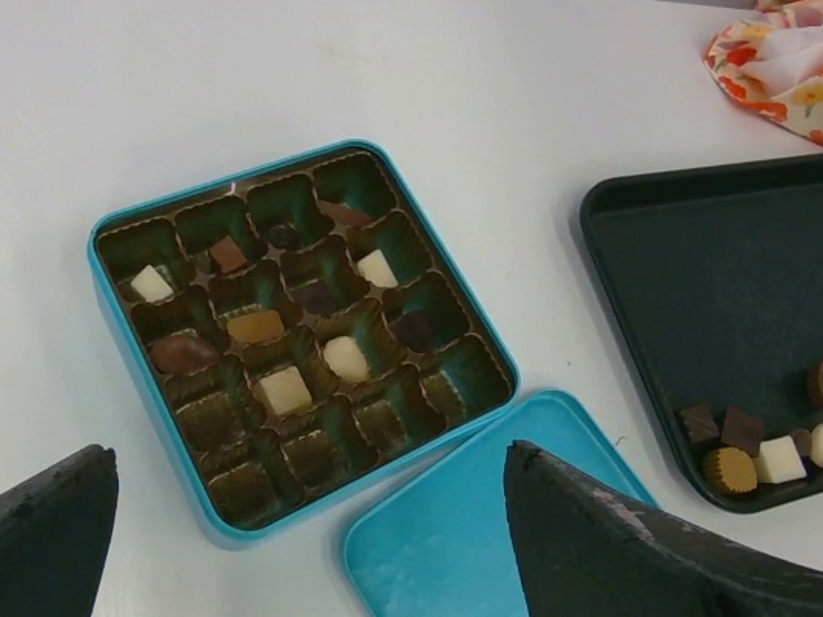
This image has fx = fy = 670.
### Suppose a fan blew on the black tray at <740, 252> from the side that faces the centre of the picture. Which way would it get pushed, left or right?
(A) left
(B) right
B

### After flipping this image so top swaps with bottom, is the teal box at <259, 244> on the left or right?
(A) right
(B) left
B

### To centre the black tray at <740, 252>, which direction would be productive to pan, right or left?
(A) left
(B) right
B

